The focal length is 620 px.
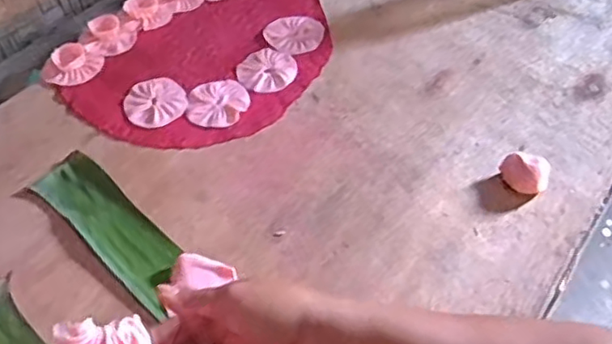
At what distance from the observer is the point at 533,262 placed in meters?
0.634

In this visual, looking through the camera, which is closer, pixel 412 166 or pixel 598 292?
pixel 412 166

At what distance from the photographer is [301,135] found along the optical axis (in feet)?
2.432

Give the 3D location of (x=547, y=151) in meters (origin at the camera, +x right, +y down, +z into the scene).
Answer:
(0.284, -0.025, 0.714)

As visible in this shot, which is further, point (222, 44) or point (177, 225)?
point (222, 44)

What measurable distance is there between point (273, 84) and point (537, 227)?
35.7cm

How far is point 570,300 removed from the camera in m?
1.621

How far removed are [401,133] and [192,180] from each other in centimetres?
24.8

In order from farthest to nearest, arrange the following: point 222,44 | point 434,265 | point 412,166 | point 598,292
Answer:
1. point 598,292
2. point 222,44
3. point 412,166
4. point 434,265

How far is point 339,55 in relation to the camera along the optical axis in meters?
0.820

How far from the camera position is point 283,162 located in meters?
0.717

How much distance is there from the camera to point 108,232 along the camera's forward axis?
2.174 feet

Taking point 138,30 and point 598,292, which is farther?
point 598,292

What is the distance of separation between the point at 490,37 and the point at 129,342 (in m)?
0.613

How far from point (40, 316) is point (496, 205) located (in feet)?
1.544

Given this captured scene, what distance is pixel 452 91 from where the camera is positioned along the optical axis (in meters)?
0.771

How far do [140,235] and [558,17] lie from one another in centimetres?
63.1

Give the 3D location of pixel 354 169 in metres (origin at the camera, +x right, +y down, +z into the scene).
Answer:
(0.057, -0.005, 0.705)

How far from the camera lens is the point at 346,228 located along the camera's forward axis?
2.173ft

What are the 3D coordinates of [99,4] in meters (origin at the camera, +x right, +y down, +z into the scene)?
(-0.346, -0.284, 1.027)

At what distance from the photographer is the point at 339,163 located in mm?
710

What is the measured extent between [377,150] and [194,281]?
250 millimetres

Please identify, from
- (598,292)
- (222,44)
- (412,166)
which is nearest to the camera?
(412,166)
